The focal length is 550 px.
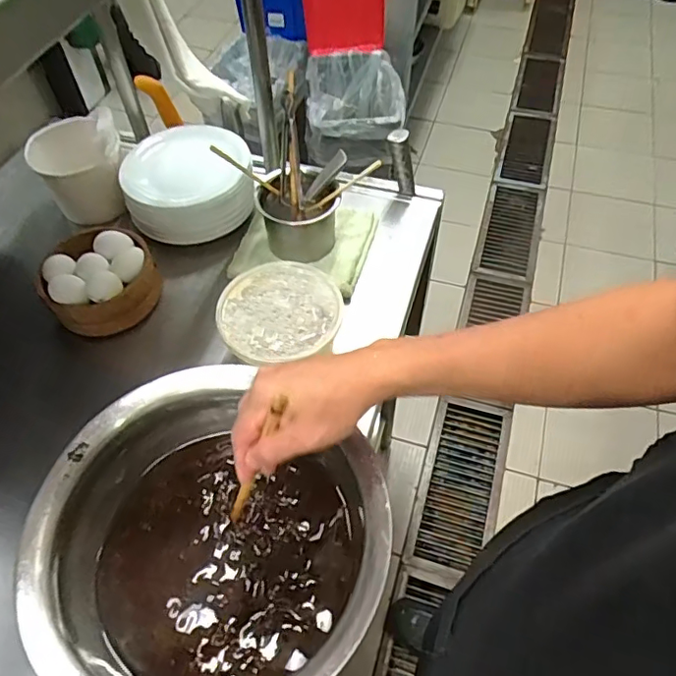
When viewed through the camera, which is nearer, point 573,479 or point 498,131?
point 573,479

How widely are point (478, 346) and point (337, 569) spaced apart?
26.3cm

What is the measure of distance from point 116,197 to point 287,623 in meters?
0.659

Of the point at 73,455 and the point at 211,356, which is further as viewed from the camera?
the point at 211,356

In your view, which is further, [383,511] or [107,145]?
[107,145]

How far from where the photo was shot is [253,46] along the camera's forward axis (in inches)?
28.84

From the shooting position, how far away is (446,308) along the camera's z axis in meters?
1.865

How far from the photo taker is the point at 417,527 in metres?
1.443

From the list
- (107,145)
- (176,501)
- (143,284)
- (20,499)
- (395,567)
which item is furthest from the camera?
(395,567)

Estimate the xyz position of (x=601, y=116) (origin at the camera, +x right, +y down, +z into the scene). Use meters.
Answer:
(1.164, -0.978, 2.436)

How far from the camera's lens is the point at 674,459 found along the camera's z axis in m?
0.256

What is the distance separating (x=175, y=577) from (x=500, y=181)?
2056 millimetres

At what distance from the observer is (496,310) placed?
1.891 m

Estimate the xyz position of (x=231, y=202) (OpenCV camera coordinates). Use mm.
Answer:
(-152, -193, 787)

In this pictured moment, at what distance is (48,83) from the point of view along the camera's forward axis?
2275 millimetres

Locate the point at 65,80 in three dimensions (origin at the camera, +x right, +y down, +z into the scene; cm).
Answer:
(-114.8, -108.6, 232.4)

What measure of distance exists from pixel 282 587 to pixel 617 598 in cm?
34.7

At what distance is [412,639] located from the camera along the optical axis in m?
1.263

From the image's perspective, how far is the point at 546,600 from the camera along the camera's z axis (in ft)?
0.894

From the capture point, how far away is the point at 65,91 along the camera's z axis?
235.0cm

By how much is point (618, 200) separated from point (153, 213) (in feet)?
6.529

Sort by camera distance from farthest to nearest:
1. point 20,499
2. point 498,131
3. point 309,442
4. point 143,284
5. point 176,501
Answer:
point 498,131
point 143,284
point 20,499
point 176,501
point 309,442

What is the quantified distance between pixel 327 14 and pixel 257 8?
110.5 centimetres
